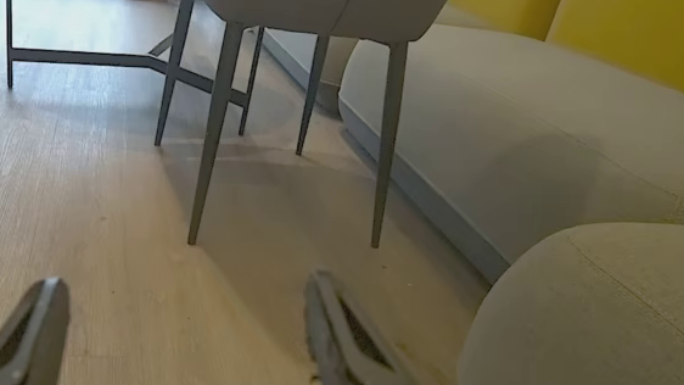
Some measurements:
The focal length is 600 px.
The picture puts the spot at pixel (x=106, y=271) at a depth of 97 cm.
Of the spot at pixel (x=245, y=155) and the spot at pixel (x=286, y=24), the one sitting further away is the spot at pixel (x=245, y=155).
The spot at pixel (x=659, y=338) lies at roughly 56 cm from the camera.
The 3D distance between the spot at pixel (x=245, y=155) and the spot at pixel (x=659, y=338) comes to 112 cm.
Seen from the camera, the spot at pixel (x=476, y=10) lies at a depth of 231 cm.
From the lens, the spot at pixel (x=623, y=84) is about 136 cm away.
